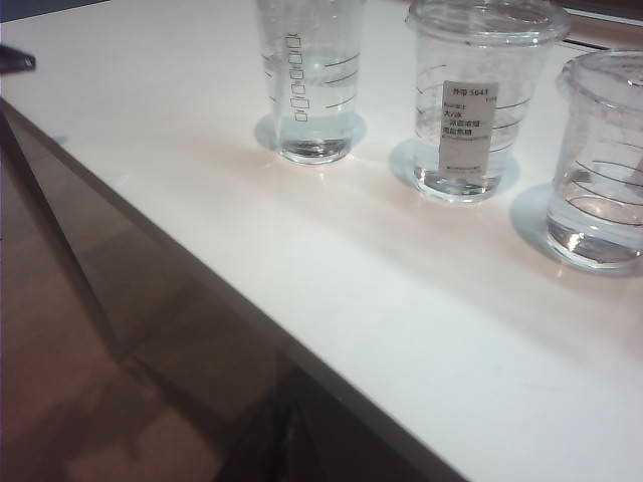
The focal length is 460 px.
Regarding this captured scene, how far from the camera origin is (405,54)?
0.577 m

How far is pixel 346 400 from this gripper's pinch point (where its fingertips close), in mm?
138

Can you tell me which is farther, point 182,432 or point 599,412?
point 182,432

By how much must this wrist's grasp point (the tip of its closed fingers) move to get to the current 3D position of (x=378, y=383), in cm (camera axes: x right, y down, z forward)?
(3.4, 3.3, 12.8)

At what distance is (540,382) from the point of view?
0.731 ft

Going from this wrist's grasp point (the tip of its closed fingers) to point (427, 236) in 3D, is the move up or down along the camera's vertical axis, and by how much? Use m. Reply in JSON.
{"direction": "up", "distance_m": 0.039}

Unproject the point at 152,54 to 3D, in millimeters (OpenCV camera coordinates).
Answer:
(-227, -240, 597)

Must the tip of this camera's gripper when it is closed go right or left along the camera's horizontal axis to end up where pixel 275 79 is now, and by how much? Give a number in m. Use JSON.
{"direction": "left", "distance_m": 0.030}

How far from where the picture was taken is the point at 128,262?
4.524 feet

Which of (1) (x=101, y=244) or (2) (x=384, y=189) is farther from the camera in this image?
(1) (x=101, y=244)

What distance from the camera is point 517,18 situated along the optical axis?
269mm

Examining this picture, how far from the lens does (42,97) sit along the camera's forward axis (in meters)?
0.496

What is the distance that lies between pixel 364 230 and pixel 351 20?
148 millimetres

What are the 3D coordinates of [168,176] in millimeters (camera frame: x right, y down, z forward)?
(-129, -51, 371)

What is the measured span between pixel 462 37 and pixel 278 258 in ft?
0.554

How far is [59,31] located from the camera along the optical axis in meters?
0.681

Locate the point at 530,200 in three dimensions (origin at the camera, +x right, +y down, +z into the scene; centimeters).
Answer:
(14.9, -2.9, 33.6)

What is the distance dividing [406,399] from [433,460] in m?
0.029

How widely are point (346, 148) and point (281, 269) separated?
152 millimetres

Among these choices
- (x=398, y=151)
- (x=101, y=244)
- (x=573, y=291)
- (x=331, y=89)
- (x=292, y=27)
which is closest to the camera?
(x=573, y=291)

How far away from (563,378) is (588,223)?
93 mm

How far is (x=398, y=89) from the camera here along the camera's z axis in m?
0.495

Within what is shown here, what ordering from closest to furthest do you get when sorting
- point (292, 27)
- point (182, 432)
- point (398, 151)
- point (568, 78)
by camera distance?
point (568, 78)
point (292, 27)
point (398, 151)
point (182, 432)

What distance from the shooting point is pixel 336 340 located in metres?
0.243

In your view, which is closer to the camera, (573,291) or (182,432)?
(573,291)

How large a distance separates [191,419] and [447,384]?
90.8 cm

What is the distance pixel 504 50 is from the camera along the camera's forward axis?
25.6cm
